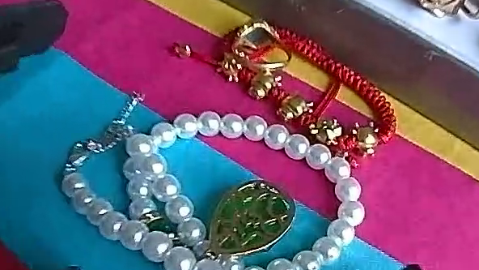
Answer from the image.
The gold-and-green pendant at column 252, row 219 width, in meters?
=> 0.022 m.
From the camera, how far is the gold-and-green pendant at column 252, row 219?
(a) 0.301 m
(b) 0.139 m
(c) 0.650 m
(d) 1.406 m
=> (b)
